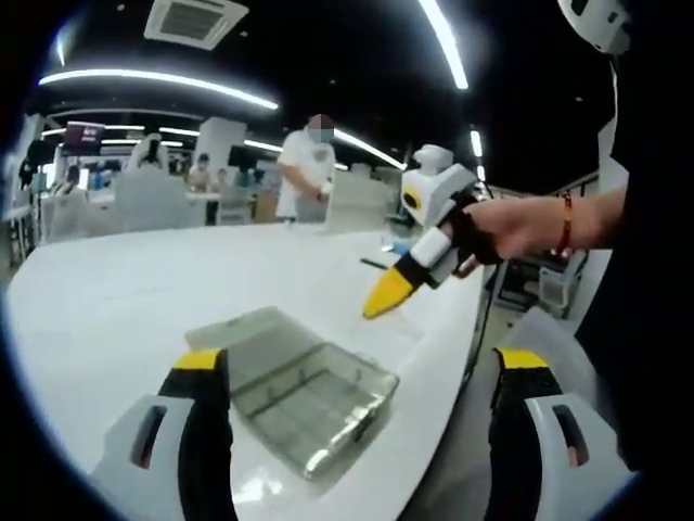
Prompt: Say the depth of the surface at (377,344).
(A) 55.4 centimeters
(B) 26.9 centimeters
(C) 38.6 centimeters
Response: (C)

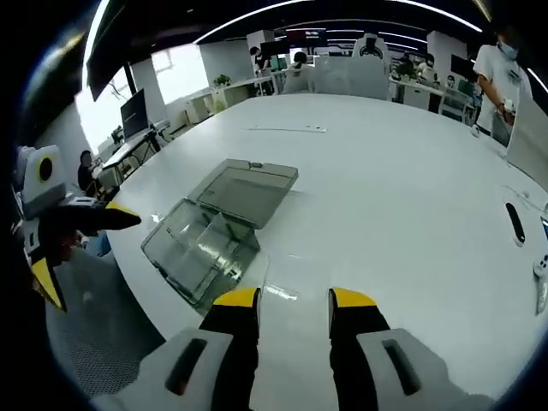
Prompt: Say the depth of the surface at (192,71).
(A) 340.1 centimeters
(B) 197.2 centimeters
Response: (A)

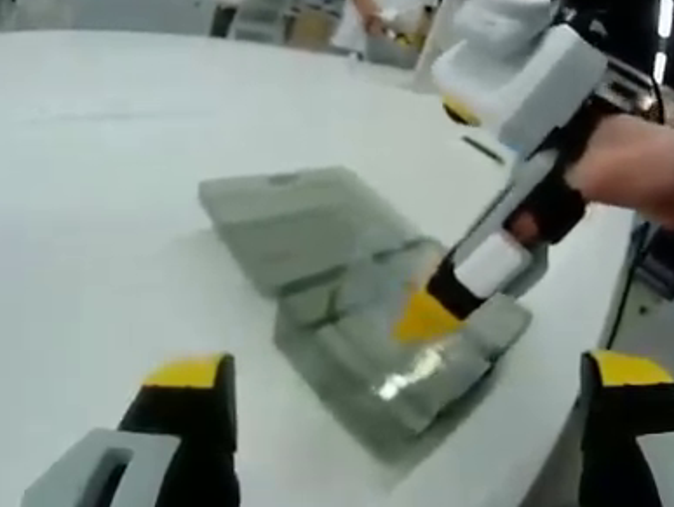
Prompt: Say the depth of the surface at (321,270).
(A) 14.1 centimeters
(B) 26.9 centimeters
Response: (B)

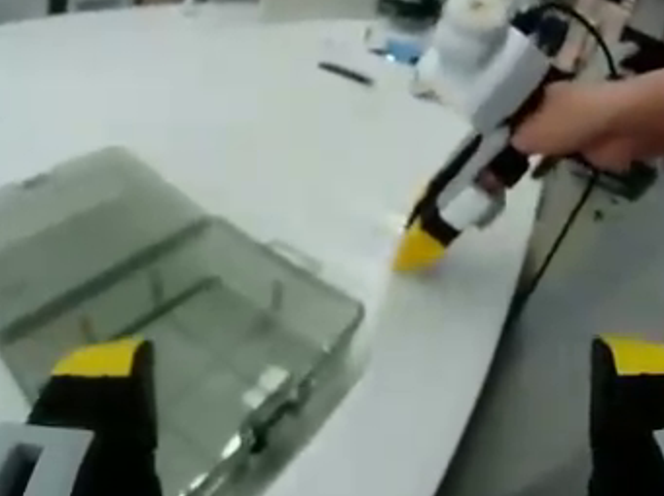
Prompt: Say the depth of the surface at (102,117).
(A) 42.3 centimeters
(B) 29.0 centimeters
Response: (A)

